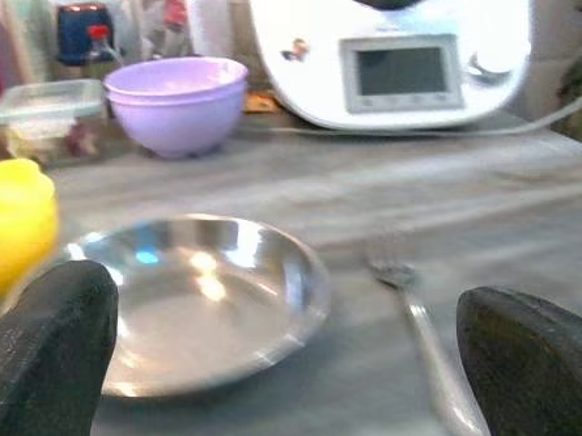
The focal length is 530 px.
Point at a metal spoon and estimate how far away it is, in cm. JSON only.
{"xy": [454, 401], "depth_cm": 24.1}
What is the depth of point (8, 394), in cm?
6.1
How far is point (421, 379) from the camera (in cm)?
25.4
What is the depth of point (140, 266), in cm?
32.8
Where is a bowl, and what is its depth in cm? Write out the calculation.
Location: (175, 105)
Edge pixels: (113, 108), (241, 108)
Apparent size = 241 - 113 = 128 px
Real size ~ 12.4 cm
Distance = focal length * real size / apparent size = 530 * 12.4 / 128 = 51.3 cm
